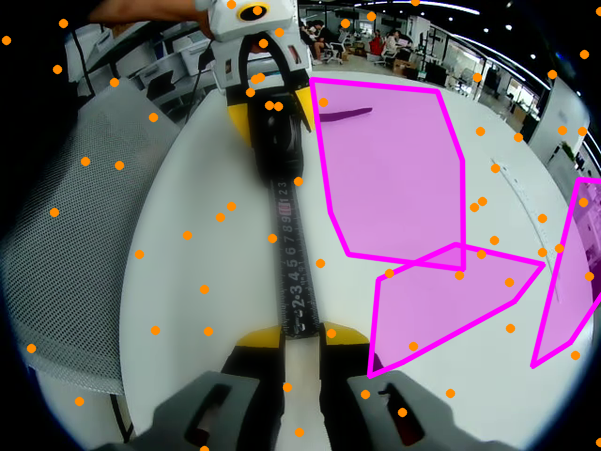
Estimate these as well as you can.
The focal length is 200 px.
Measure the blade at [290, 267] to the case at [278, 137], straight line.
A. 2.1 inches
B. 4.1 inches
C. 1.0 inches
B. 4.1 inches
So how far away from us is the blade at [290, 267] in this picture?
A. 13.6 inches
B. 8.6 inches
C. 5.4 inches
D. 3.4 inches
C. 5.4 inches
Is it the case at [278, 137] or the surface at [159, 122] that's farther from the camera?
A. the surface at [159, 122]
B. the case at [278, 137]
A. the surface at [159, 122]
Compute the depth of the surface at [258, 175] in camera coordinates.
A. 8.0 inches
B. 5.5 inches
A. 8.0 inches
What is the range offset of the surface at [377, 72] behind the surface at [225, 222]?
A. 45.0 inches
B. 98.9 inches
B. 98.9 inches
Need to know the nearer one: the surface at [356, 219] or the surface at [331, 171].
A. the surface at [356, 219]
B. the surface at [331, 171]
A. the surface at [356, 219]
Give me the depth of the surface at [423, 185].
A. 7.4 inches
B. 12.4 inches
A. 7.4 inches
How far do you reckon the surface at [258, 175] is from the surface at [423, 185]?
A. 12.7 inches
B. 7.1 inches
B. 7.1 inches
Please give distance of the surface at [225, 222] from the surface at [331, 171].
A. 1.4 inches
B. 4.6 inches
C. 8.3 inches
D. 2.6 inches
B. 4.6 inches
